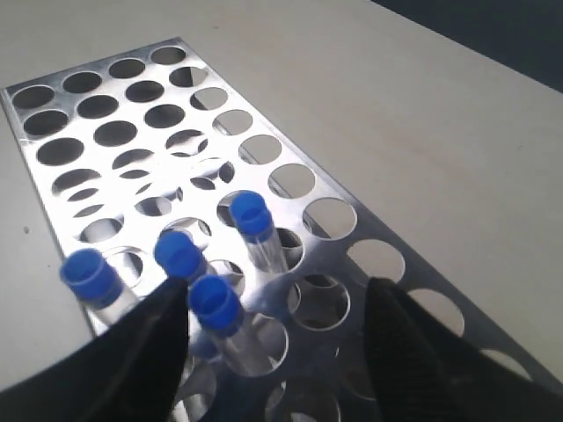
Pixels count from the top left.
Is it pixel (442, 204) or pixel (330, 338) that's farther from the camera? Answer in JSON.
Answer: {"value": "pixel (442, 204)"}
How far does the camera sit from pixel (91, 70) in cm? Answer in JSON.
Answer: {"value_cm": 25.4}
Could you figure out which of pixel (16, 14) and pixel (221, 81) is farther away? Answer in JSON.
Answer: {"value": "pixel (16, 14)"}
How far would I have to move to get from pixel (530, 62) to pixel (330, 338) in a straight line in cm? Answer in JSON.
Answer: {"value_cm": 70.7}
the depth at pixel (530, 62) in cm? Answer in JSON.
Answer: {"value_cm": 68.6}
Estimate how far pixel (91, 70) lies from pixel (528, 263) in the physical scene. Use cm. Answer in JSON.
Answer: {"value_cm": 28.4}
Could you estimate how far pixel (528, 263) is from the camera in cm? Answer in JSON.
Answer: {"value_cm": 26.5}
